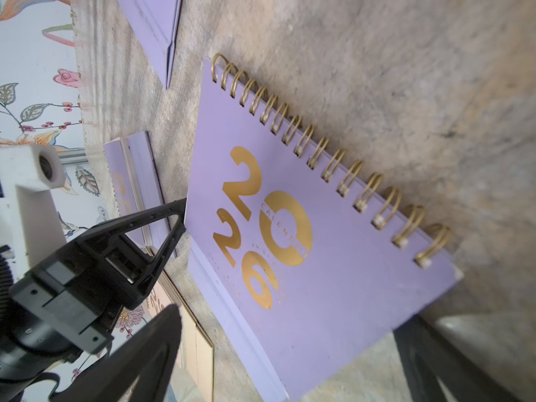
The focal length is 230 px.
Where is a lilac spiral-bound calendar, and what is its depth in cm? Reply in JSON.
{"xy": [314, 268], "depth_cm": 10.3}
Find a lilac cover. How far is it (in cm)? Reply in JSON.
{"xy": [357, 288], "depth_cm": 9.1}
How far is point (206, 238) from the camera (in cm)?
17.6
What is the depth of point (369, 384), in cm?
11.8
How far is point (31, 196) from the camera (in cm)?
16.1
